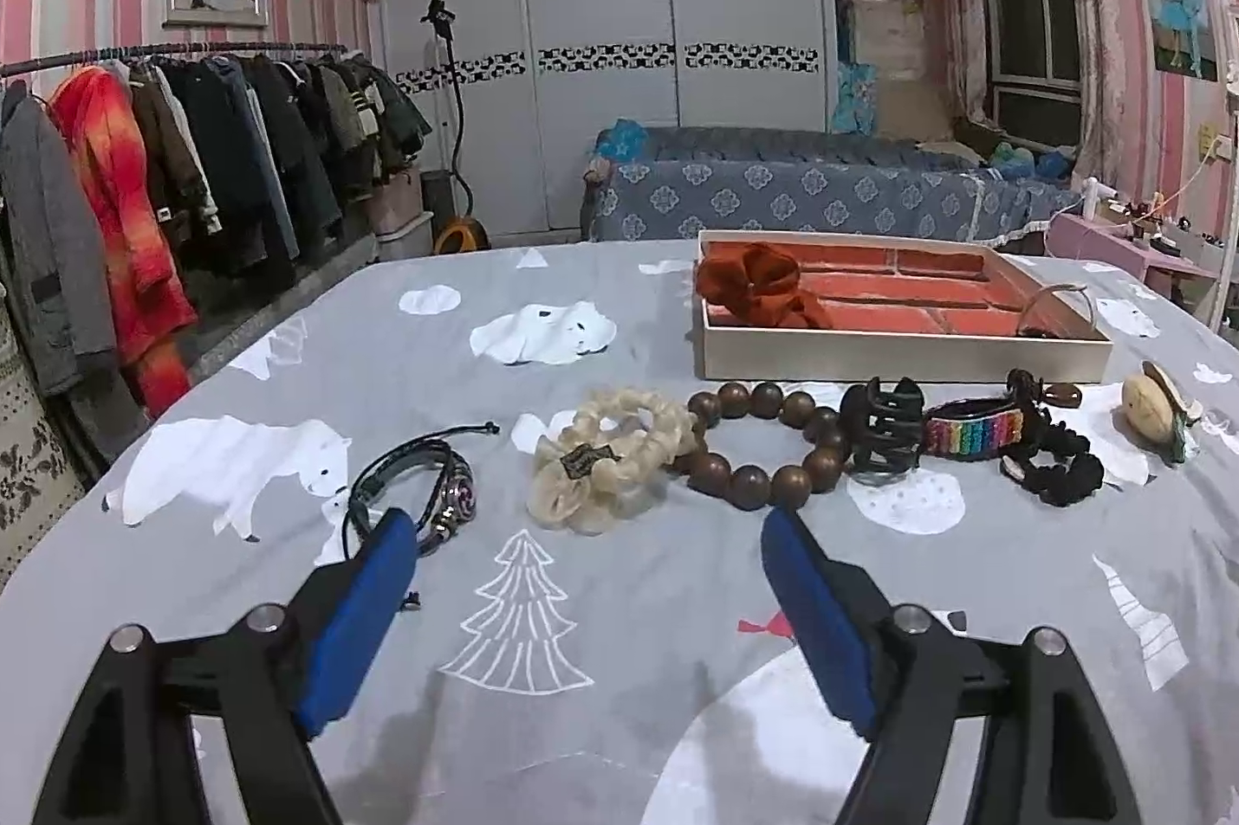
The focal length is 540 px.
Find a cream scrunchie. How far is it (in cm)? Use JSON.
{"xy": [616, 491], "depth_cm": 23.4}
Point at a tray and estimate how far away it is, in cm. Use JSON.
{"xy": [929, 311], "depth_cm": 38.8}
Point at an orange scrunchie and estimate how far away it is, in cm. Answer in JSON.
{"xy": [755, 283], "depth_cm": 33.1}
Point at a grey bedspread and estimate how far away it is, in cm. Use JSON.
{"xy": [654, 760], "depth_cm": 12.7}
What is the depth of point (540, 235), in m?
3.503
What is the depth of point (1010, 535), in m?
0.175
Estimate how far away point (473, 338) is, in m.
0.396
